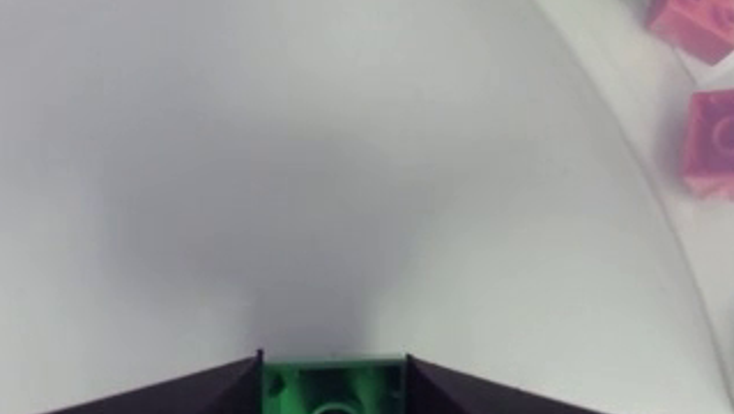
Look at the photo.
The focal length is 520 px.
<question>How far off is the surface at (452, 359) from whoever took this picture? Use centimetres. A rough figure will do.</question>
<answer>15 centimetres from the camera.</answer>
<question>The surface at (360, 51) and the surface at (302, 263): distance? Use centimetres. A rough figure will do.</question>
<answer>Around 7 centimetres.</answer>
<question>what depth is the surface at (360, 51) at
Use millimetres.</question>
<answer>167 millimetres, roughly.</answer>
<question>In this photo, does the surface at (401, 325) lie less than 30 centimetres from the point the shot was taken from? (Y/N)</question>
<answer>Y</answer>
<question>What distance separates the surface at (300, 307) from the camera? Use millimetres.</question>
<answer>Roughly 150 millimetres from the viewpoint.</answer>
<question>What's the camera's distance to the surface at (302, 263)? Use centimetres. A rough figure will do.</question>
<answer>It's 15 centimetres away.</answer>
